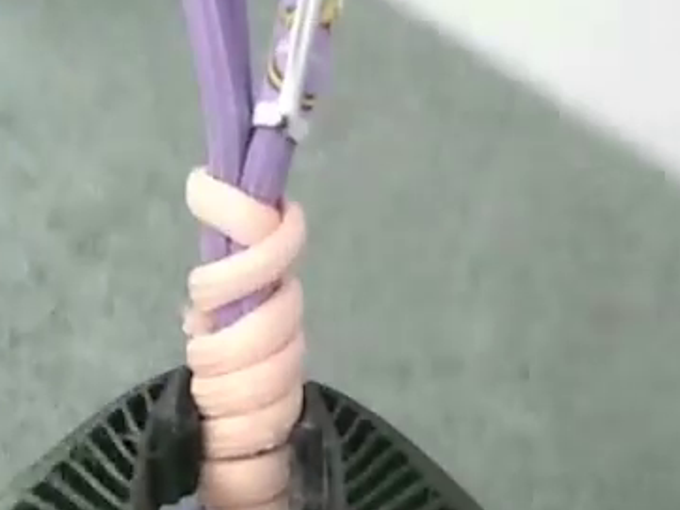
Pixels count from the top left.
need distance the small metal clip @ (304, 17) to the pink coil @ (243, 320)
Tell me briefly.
~0.039 m
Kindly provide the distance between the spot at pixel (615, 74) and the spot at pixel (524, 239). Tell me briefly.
Roughly 0.093 m in a straight line.
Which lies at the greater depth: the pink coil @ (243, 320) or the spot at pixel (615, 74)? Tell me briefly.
The spot at pixel (615, 74).
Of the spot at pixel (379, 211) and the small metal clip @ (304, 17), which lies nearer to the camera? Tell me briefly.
The small metal clip @ (304, 17) is nearer.
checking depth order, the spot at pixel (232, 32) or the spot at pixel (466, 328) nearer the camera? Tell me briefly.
Going with the spot at pixel (232, 32).
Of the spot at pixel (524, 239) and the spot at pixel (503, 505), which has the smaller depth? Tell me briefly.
The spot at pixel (503, 505) is closer to the camera.
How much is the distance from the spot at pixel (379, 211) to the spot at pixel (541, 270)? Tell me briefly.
Around 0.080 m.
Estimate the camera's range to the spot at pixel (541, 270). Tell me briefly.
About 0.401 m.
